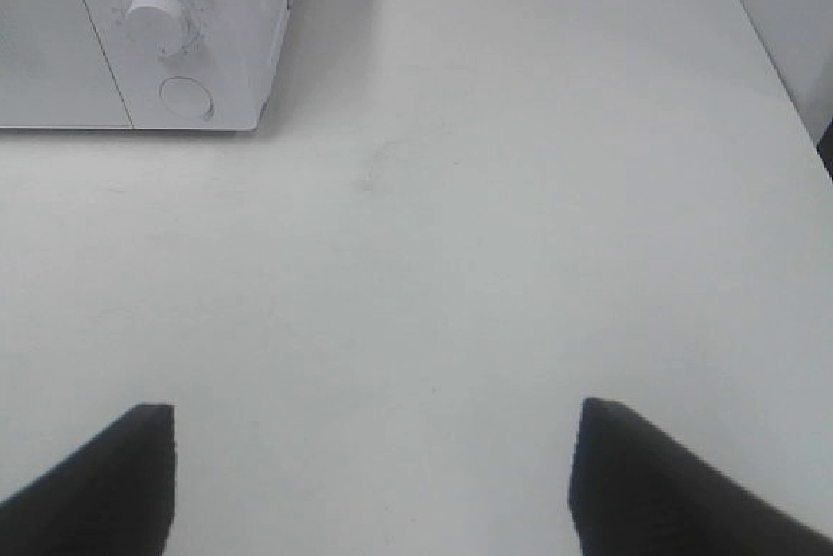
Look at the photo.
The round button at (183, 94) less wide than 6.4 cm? Yes.
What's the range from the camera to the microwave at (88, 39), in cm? 46.3 cm.
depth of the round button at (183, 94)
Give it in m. 0.490 m.
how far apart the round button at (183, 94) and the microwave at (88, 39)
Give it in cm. 6.6 cm.
